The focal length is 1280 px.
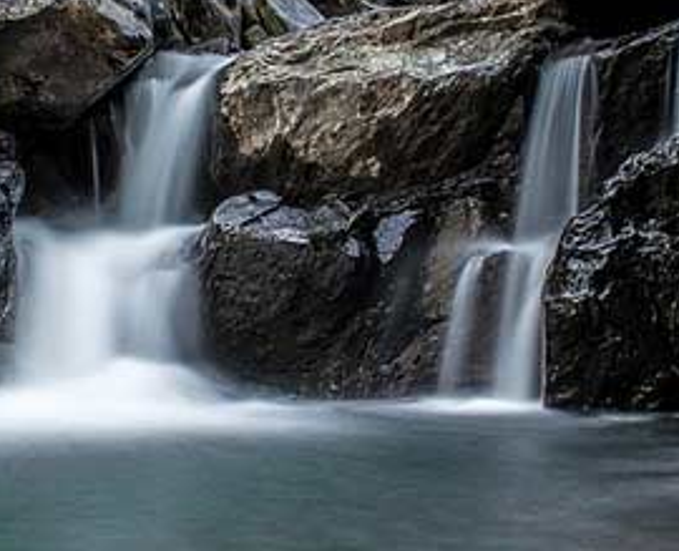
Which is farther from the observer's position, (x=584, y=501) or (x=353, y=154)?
(x=353, y=154)

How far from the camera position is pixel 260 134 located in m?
11.1

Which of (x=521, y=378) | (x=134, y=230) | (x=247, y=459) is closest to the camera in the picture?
(x=247, y=459)

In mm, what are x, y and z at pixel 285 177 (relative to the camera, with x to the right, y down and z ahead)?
(-456, -841, 11042)

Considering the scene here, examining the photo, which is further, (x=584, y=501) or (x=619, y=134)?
(x=619, y=134)

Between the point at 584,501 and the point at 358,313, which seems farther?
the point at 358,313

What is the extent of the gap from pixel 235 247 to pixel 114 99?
2.45 meters

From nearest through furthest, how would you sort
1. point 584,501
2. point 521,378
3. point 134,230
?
point 584,501
point 521,378
point 134,230

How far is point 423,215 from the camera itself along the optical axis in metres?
10.4

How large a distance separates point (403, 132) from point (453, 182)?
1.95ft

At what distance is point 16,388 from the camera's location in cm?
968

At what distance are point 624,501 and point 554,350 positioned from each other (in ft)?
10.5

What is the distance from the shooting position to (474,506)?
6.00 metres

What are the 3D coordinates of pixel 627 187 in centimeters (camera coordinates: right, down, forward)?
(205, -62, 901)

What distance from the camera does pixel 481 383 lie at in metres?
9.63

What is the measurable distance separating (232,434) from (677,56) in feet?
15.7

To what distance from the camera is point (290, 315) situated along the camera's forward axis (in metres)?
10.0

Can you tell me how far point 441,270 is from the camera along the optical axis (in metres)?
10.2

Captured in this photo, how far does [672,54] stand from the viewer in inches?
403

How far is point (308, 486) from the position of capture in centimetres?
659

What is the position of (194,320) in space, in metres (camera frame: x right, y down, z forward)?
(-1.12, 0.34, 10.38)

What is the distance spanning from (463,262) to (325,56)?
2368 millimetres

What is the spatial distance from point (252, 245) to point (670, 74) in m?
3.65
